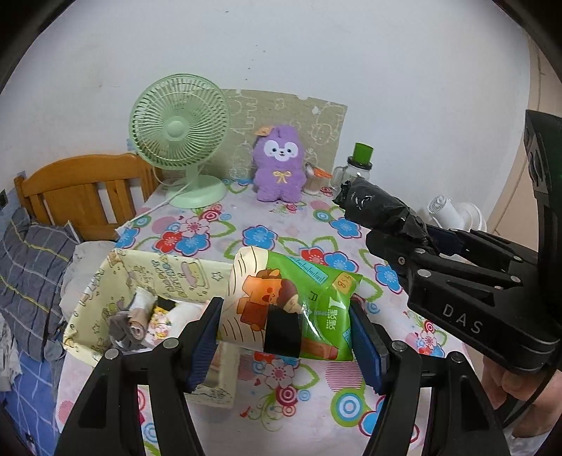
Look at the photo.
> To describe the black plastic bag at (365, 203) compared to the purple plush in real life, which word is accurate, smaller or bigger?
smaller
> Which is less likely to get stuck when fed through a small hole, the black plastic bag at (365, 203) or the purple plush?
the black plastic bag
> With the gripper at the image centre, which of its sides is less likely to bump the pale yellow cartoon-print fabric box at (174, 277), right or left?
right
